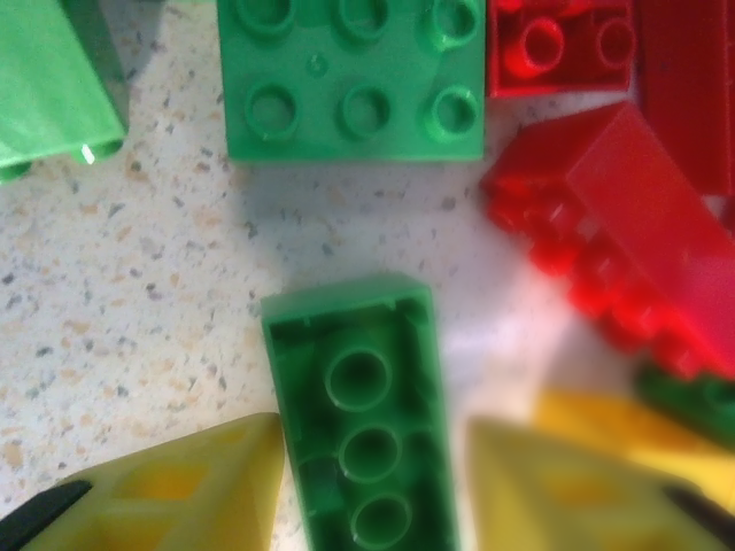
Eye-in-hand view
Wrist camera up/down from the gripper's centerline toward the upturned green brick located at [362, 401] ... Up.
